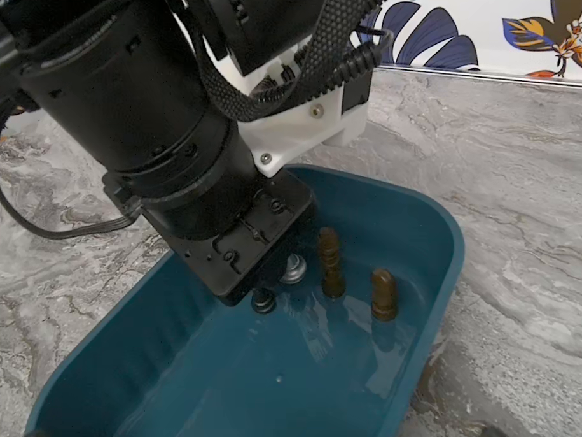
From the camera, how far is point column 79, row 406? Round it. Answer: The image puts point column 79, row 406 at a depth of 23 cm.
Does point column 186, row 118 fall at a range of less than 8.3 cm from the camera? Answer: No
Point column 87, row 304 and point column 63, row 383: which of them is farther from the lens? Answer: As for point column 87, row 304 and point column 63, row 383, the farther away is point column 87, row 304.
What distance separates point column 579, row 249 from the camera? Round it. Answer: The z-distance from the camera to point column 579, row 249 is 32 cm.
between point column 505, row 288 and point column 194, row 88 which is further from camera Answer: Of point column 505, row 288 and point column 194, row 88, the camera is farther from point column 505, row 288.
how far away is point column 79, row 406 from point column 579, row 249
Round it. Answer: distance from point column 579, row 249 to point column 79, row 406 is roughly 35 cm
